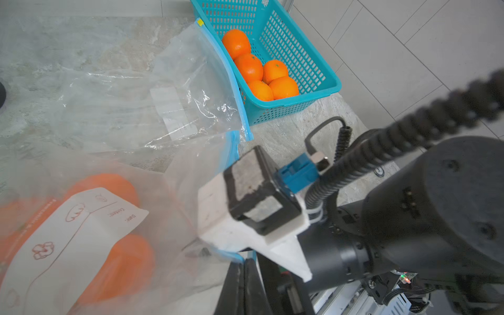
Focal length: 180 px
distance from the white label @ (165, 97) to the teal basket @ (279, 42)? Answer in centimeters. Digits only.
35.3
